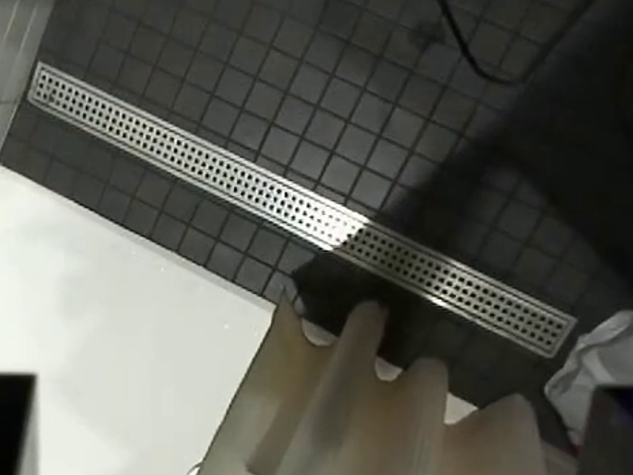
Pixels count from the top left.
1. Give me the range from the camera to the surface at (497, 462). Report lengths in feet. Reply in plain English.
Somewhere near 4.7 feet.
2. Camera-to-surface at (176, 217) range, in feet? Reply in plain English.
Its depth is about 5.6 feet.
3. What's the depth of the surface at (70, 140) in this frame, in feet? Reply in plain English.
It's 5.6 feet away.
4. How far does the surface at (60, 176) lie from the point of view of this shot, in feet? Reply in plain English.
Approximately 5.7 feet.
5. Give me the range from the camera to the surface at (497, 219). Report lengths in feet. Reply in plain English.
5.4 feet or so.
